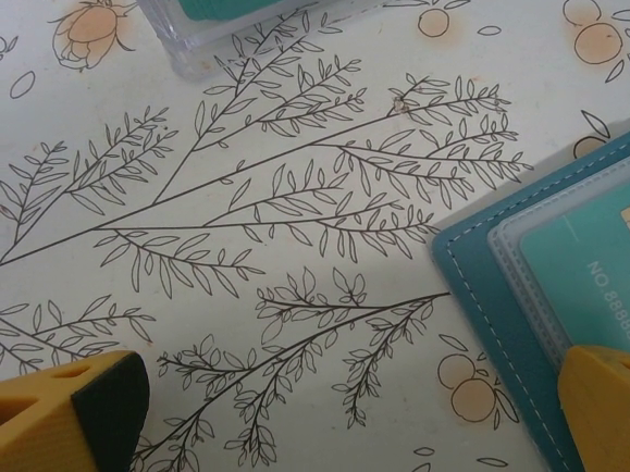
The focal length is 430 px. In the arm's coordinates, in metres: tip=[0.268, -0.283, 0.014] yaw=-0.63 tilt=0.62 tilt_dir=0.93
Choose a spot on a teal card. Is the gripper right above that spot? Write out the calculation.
Teal card: pixel (613, 264)
Going straight down, the gripper lands at: (352, 365)
Error right in the image ~ 0.059 m
Error up in the image ~ 0.022 m
Image right, in the arm's axes = (cos(yaw), sin(yaw)) = (cos(-0.63), sin(-0.63)) = (0.808, -0.589)
Image up, in the arm's axes = (-sin(yaw), cos(yaw)) = (0.589, 0.808)
Move = error right * image right + error up * image up = 0.059 * (0.808, -0.589) + 0.022 * (0.589, 0.808) = (0.061, -0.017) m
Target = tip + move = (0.268, -0.283) + (0.061, -0.017) = (0.329, -0.300) m
Length of the move = sqrt(0.061**2 + (-0.017)**2) = 0.063 m
Lined up (within 0.02 m)? 0.063 >= 0.02, so no
